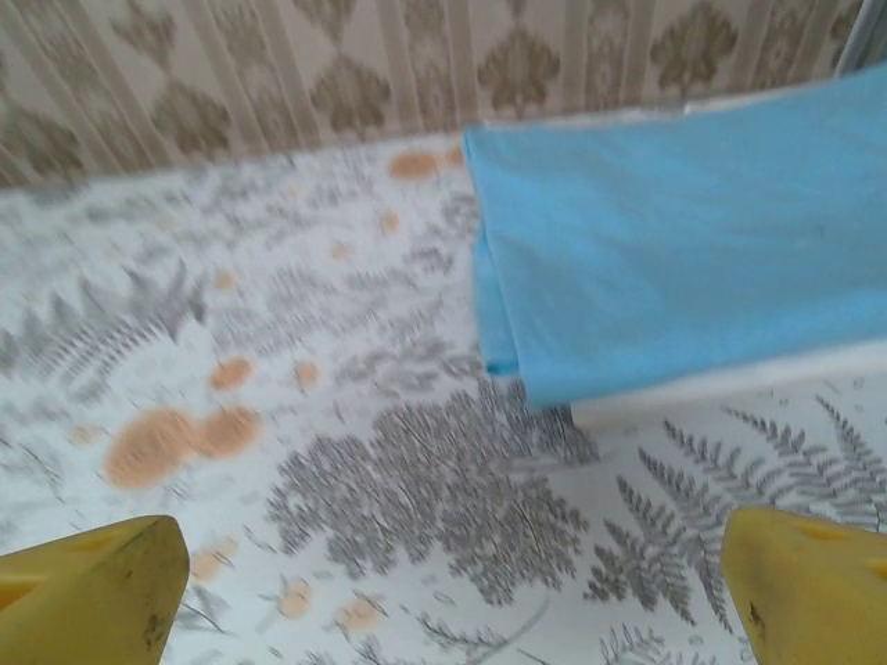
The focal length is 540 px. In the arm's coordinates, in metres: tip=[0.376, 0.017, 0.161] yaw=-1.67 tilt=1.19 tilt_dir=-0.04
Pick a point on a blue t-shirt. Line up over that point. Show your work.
Blue t-shirt: pixel (695, 250)
Going straight down, the gripper lands: below the image
Offset right in the image ~ 0.112 m
Offset up in the image ~ 0.175 m
Image right, in the arm's axes = (cos(yaw), sin(yaw)) = (cos(-1.67), sin(-1.67)) = (-0.099, -0.995)
Image up, in the arm's axes = (-sin(yaw), cos(yaw)) = (0.995, -0.099)
Move = offset right * image right + offset up * image up = 0.112 * (-0.099, -0.995) + 0.175 * (0.995, -0.099) = (0.163, -0.129) m
New position = tip + move = (0.376, 0.017) + (0.163, -0.129) = (0.539, -0.112) m
Length of the move = sqrt(0.163**2 + (-0.129)**2) = 0.208 m
Lined up already (within 0.02 m)? 0.208 >= 0.02, so no
